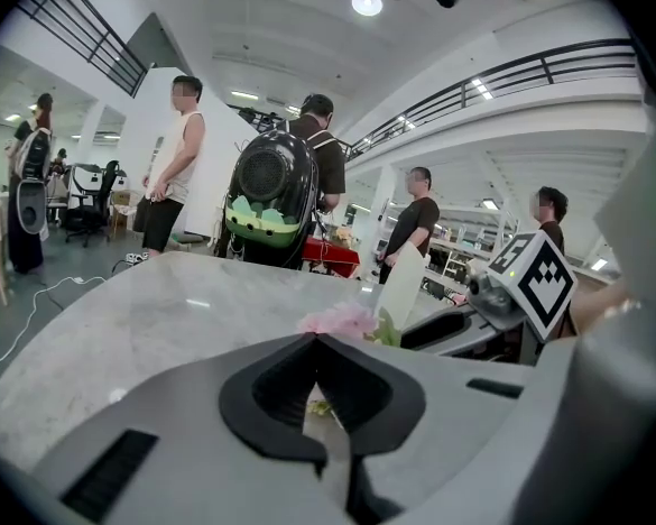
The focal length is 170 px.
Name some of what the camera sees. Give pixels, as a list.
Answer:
- flowers (345, 321)

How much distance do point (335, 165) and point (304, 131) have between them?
22.3cm

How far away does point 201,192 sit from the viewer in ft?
8.313

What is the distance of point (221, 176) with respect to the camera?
8.584 ft

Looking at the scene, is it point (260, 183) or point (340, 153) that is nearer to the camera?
point (260, 183)

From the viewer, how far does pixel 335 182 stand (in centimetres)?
75.5

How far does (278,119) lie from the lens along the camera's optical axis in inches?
150.37

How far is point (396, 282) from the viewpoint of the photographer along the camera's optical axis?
1.092 feet

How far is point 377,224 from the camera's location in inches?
114.72

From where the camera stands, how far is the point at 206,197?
2.630 metres

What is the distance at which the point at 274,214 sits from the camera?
546 mm

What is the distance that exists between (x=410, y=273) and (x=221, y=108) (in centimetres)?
404.0

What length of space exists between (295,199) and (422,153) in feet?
8.200

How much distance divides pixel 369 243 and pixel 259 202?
2.683m

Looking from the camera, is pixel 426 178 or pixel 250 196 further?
pixel 426 178

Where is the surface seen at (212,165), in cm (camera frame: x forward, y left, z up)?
(245.2, 213.4, 180.4)

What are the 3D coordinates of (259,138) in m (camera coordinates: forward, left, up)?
(0.470, 0.231, 0.428)

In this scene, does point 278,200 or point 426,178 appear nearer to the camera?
point 278,200
